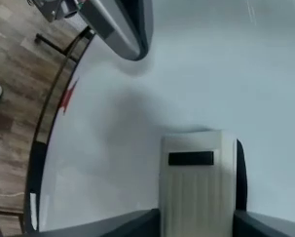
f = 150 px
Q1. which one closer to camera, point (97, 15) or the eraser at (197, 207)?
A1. The eraser at (197, 207).

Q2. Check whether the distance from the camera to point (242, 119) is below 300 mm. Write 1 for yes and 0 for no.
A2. 1

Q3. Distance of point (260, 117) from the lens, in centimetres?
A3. Approx. 10.3 cm.

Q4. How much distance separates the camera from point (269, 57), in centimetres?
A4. Approx. 11.7 cm.

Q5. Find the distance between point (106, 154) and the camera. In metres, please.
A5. Approx. 0.232 m.

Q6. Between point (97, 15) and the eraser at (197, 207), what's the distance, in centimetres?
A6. Approx. 17.8 cm.

